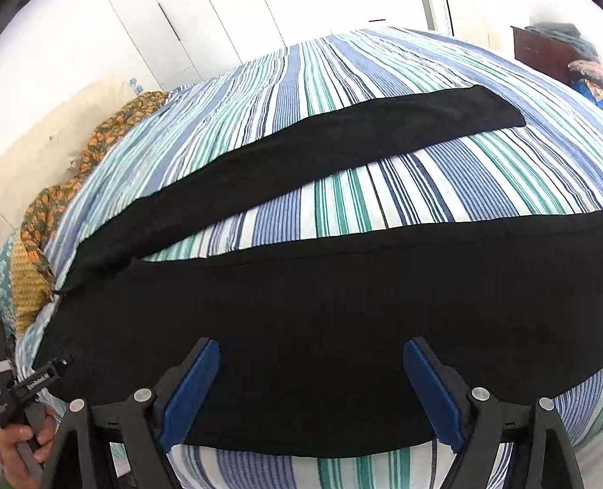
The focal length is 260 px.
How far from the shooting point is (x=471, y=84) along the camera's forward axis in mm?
282

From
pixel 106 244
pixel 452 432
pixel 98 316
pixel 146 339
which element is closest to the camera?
pixel 452 432

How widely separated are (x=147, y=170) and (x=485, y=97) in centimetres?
65.5

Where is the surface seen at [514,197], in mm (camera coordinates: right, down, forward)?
(165, -42, 152)

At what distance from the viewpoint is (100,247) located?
327 mm

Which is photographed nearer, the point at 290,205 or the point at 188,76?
the point at 290,205

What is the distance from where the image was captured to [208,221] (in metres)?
0.265

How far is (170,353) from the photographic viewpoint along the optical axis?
6.58 inches

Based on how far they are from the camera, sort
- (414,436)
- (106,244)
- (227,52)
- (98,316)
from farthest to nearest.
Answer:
(227,52) > (106,244) > (98,316) > (414,436)

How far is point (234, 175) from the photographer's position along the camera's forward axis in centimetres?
29.2

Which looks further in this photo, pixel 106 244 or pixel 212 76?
pixel 212 76

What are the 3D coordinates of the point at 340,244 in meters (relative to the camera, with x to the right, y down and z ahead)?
(0.026, 0.000, 0.172)

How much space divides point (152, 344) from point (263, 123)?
36.4 cm

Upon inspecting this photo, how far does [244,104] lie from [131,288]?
1.518ft

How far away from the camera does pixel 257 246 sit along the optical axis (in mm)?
201

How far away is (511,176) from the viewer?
0.164 metres

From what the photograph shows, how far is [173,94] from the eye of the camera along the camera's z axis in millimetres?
1217

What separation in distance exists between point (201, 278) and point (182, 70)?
2381 millimetres

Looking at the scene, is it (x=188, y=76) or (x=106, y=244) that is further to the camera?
(x=188, y=76)

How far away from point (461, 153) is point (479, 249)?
12.0 centimetres

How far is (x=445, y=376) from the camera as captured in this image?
6.9 cm

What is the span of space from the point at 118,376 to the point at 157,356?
2.23 inches

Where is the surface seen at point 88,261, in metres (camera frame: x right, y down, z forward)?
(-0.336, 0.017, 0.309)
